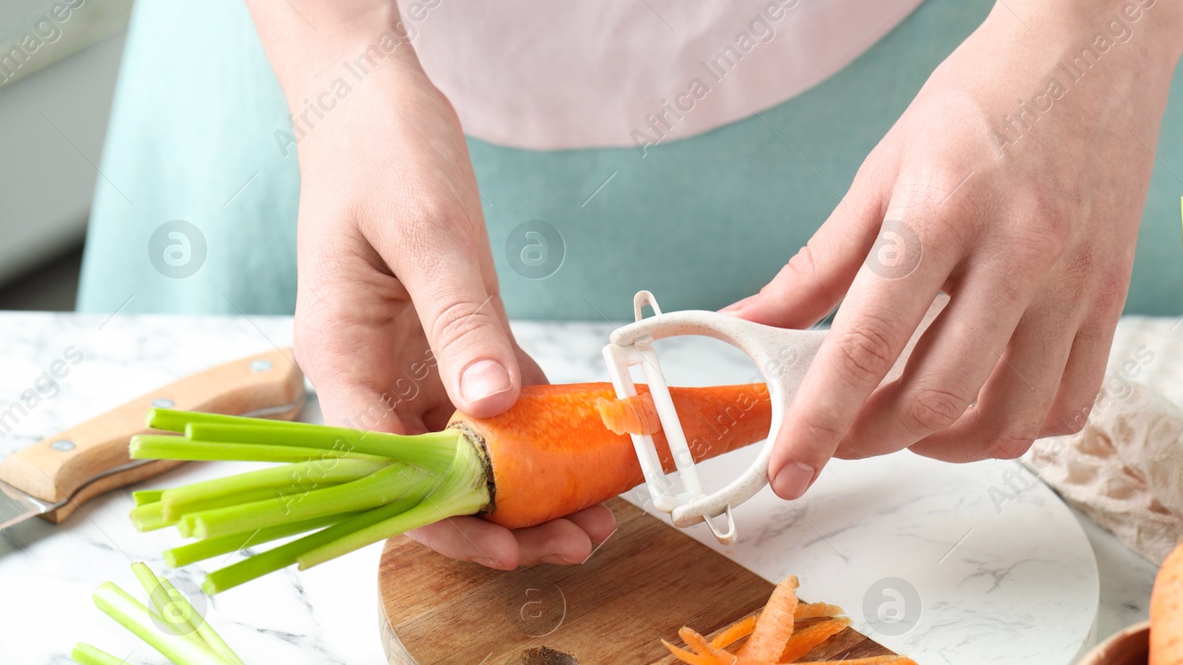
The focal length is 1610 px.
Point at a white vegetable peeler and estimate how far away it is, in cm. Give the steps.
Location: (770, 364)
Edges: (693, 524), (711, 312)
Apparent size = √((711 - 693)² + (524 - 312)²) = 213 px
Real size ≈ 7.8 cm
Depth = focal length × real size / apparent size = 1610 × 7.8 / 213 = 59.0 cm
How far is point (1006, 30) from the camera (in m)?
0.59
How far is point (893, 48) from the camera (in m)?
0.81
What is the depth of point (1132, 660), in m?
0.44
